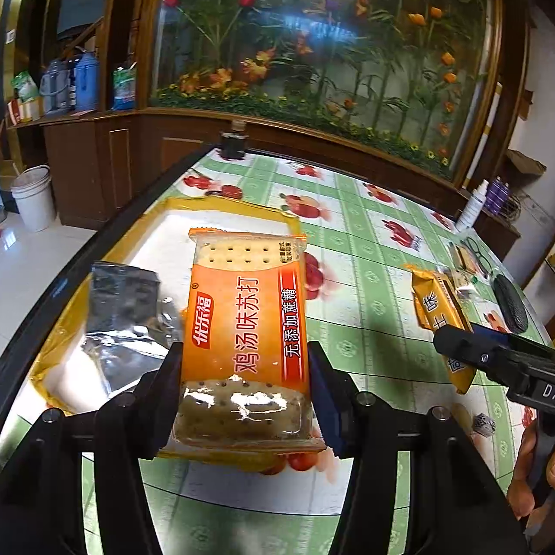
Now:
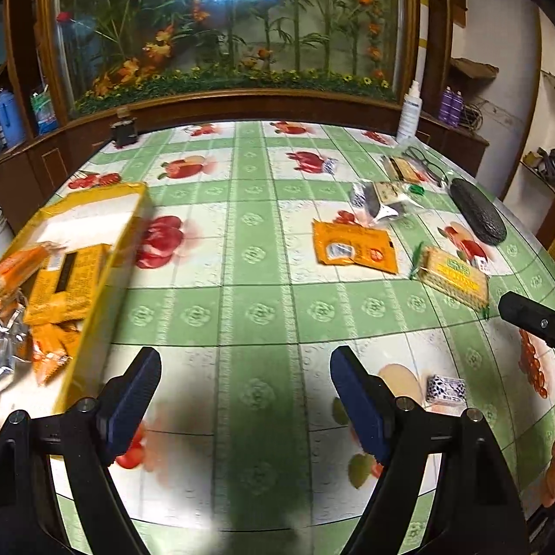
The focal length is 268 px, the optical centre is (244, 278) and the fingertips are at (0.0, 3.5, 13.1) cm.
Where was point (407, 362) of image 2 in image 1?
[465, 403]
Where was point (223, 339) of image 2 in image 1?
[368, 370]
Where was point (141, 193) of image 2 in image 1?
[290, 224]
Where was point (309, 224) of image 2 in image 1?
[410, 293]
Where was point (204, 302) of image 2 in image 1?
[351, 339]
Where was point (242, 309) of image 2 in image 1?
[377, 349]
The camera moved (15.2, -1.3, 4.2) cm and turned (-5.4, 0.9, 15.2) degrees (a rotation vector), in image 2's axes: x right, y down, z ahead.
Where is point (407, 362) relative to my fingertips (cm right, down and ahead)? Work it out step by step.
In image 1: (465, 403)
Lens distortion: too large to triangulate
Estimated depth ~ 17.8 cm
Right of the camera ~ 13.1 cm
Down from the camera ~ 6.7 cm
From the fingertips = (right, down, depth) - fingertips = (13.1, 6.7, 17.8) - (0.0, 3.5, 13.1) = (13.1, 3.2, 4.7) cm
Between the fingers? no
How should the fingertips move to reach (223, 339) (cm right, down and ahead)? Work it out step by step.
In image 1: (368, 370)
Lens distortion: too large to triangulate
Estimated depth ~ 20.0 cm
Right of the camera ~ -1.6 cm
Down from the camera ~ 4.7 cm
From the fingertips = (right, down, depth) - fingertips = (-1.6, 4.7, 20.0) - (0.0, 3.5, 13.1) = (-1.6, 1.2, 6.9) cm
Between the fingers? no
